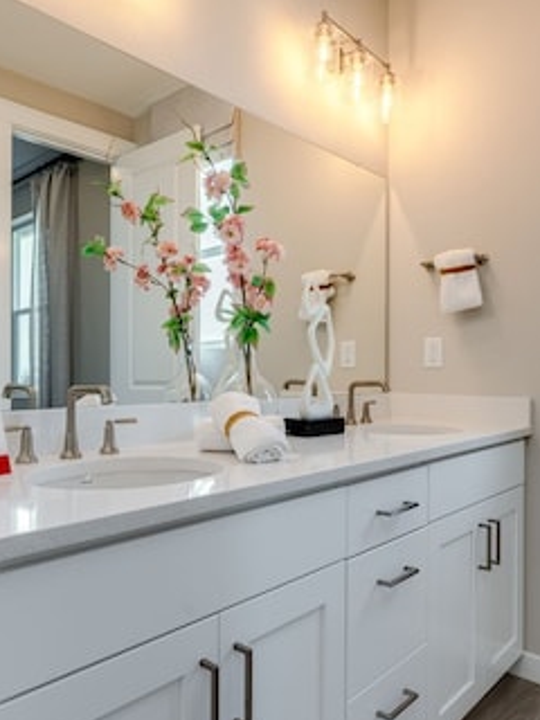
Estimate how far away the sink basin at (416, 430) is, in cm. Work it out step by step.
Edge pixels: (364, 429), (457, 429)
True span ≈ 32.9 cm
Apparent span = 457 − 364 = 93 px
Focal length ≈ 600 px
Depth = focal length × true span / apparent span = 600 × 32.9 / 93 = 212.3 cm
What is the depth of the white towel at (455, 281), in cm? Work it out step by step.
Edge pixels: (459, 248), (458, 313)
True span ≈ 22.7 cm
Apparent span = √((459 − 458)² + (313 − 248)²) = 65 px
Depth = focal length × true span / apparent span = 600 × 22.7 / 65 = 209.5 cm
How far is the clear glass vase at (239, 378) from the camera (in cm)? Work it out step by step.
Edge pixels: (232, 338), (277, 414)
True span ≈ 26.8 cm
Apparent span = √((277 − 232)² + (414 − 338)²) = 88 px
Depth = focal length × true span / apparent span = 600 × 26.8 / 88 = 182.7 cm
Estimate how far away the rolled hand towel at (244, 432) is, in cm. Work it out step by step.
Edge pixels: (225, 392), (274, 461)
True span ≈ 18.4 cm
Apparent span = √((274 − 225)² + (461 − 392)²) = 85 px
Depth = focal length × true span / apparent span = 600 × 18.4 / 85 = 129.9 cm
